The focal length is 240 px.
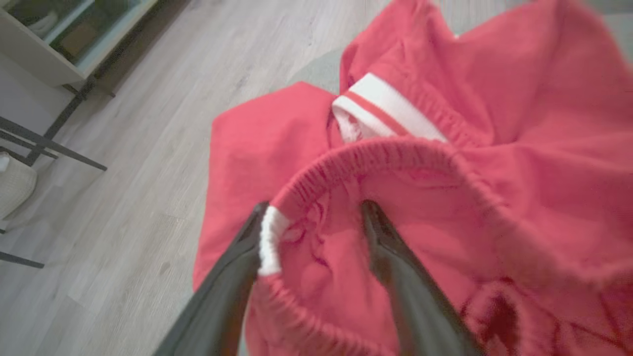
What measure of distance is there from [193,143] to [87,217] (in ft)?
1.69

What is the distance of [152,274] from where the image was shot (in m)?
0.66

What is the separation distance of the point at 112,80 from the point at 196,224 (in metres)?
1.41

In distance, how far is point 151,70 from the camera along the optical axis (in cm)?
127.3

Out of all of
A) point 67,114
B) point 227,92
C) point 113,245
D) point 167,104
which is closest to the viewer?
point 113,245

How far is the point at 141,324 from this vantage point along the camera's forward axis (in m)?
0.60

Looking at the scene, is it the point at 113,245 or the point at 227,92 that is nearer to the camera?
the point at 113,245

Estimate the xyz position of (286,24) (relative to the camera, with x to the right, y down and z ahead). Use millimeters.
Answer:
(-131, -704, 1005)

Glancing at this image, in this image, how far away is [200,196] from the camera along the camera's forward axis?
731mm

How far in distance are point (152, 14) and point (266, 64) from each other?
1511 mm

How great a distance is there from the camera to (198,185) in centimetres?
75.6

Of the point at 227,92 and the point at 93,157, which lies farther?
the point at 93,157

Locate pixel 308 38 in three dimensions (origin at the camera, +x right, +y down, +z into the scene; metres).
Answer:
(-0.033, -0.578, 0.905)

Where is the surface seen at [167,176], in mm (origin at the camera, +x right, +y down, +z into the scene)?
(-520, -47, 829)

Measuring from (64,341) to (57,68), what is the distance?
46.14 inches

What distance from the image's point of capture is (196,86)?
3.382 feet

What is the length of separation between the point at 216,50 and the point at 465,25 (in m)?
1.02

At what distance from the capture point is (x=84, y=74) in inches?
42.56

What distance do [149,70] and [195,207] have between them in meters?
1.06

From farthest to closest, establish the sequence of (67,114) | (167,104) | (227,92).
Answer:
(67,114)
(167,104)
(227,92)

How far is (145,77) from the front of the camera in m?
1.26

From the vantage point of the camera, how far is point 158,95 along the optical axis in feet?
3.67
